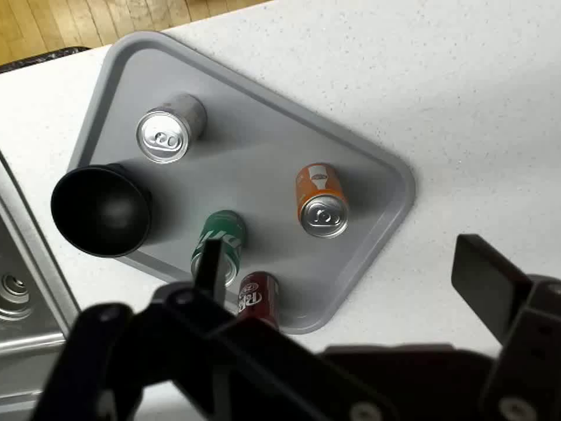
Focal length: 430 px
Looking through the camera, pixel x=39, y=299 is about 794 mm away.
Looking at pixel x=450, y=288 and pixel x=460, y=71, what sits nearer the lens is pixel x=460, y=71.
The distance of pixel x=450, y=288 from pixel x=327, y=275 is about 180 mm.
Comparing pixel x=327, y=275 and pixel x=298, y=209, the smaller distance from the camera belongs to pixel x=298, y=209.
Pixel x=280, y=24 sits 481 mm from the camera.
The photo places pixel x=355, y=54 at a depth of 496 mm.
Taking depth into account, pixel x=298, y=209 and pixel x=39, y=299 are 605 mm apart.
